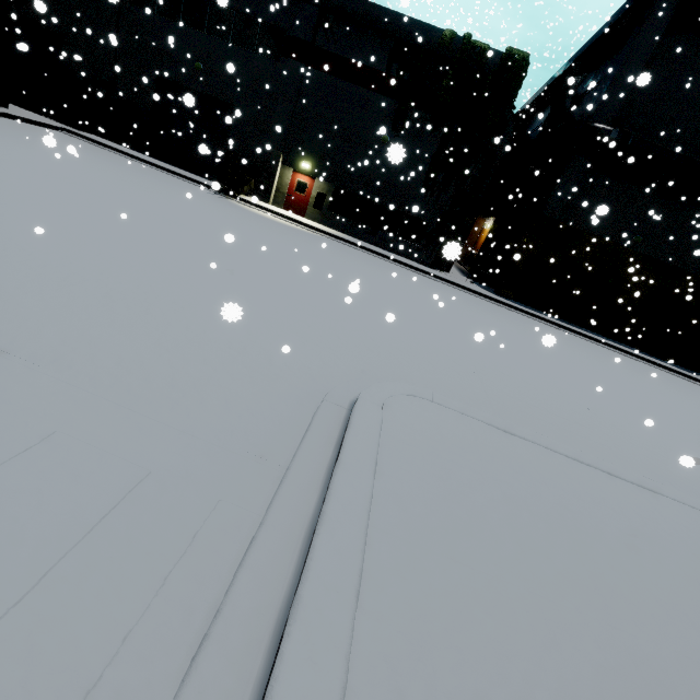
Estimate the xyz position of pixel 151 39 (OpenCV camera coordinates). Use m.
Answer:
(-11.27, -17.61, 19.88)

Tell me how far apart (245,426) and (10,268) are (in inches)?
164

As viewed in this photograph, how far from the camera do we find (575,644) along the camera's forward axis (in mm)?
2414

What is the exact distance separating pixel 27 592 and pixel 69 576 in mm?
175

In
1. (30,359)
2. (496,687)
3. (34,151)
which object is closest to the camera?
(496,687)

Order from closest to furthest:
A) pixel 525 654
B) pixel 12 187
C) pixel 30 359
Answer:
pixel 525 654, pixel 30 359, pixel 12 187

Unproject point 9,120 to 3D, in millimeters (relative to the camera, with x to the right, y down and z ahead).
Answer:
(-16305, -10966, 16750)

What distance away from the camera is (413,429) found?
418 centimetres

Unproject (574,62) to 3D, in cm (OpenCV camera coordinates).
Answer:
(1510, -1929, 2352)

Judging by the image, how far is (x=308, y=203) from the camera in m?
21.6

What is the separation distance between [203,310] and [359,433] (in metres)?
3.57

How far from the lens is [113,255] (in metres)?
6.45

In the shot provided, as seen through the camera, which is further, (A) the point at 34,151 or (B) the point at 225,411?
(A) the point at 34,151

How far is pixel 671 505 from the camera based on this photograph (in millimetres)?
4750

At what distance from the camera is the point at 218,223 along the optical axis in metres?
12.4

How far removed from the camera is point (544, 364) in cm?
1064

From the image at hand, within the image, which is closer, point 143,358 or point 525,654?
point 525,654

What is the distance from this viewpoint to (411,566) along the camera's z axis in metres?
2.53

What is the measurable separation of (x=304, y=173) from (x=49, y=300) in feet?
63.8

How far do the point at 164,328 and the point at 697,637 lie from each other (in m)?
6.28

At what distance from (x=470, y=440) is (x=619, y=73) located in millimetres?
22509

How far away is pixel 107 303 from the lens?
4.83 metres

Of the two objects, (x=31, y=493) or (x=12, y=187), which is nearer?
(x=31, y=493)
